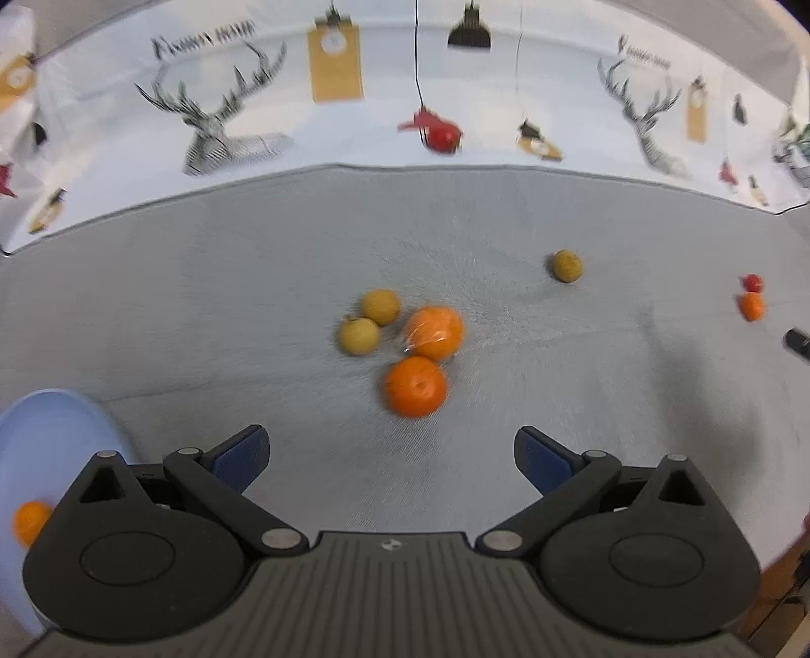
Accounting for perspective, the smaller of the little yellow-brown fruit at (x=358, y=336) and the orange fruit at (x=414, y=387) is the little yellow-brown fruit.
Measured against the little yellow-brown fruit at (x=358, y=336), the printed deer-pattern cloth at (x=178, y=96) falls to the left in the image.
The way the orange fruit at (x=414, y=387) must go, vertically in the frame, to land at the printed deer-pattern cloth at (x=178, y=96) is up.
the on-screen vertical direction for getting the little yellow-brown fruit at (x=358, y=336) to the printed deer-pattern cloth at (x=178, y=96) is up
toward the orange fruit at (x=414, y=387), the camera-relative depth direction for the printed deer-pattern cloth at (x=178, y=96): closer
If the printed deer-pattern cloth at (x=178, y=96) were picked up and set down at the orange fruit at (x=414, y=387), it would have traveled across the image to the right.
